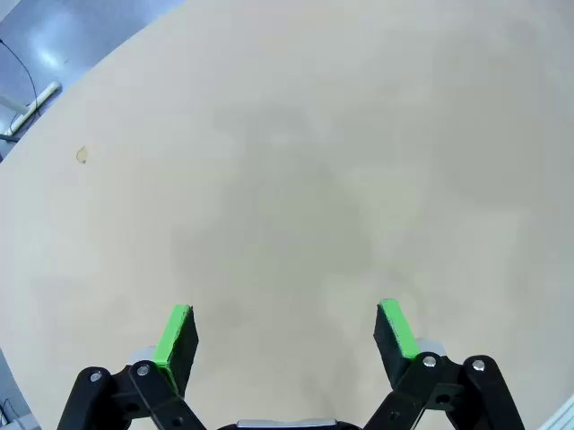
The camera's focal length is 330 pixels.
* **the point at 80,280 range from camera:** 10.8 inches.
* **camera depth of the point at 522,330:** 8.8 inches.
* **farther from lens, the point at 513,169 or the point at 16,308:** The point at 16,308.
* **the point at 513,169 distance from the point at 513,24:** 7.4 inches.
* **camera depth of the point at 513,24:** 10.1 inches.
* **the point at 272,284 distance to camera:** 10.0 inches.
